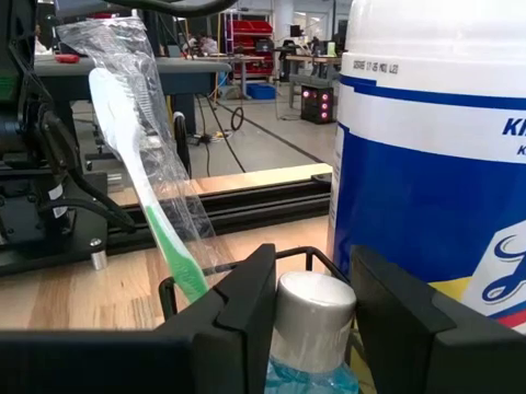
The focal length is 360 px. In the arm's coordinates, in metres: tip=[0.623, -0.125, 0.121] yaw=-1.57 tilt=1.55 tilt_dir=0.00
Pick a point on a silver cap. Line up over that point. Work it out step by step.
Silver cap: at (315, 304)
Spot straight below the gripper: below the picture
Error right in the picture ≈ -0.001 m
Error up in the picture ≈ -0.021 m (as if seen from straight overhead; perspective puts the point's pixel above the landing spot)
Picture right, in the arm's axes = (cos(yaw), sin(yaw)) = (cos(-1.57), sin(-1.57)) = (0.001, -1.000)
Picture up, in the arm's axes = (-sin(yaw), cos(yaw)) = (1.000, 0.001)
Move = error right · picture right + error up · picture up = -0.001 · (0.001, -1.000) + (-0.021) · (1.000, 0.001) = (-0.021, 0.001) m
Target = tip + move = (0.623, -0.125) + (-0.021, 0.001) = (0.602, -0.124) m
Distance to move = √((-0.021)² + 0.001²) = 0.021 m
Lined up to begin with (within 0.02 m)? 0.021 ≥ 0.02, so no
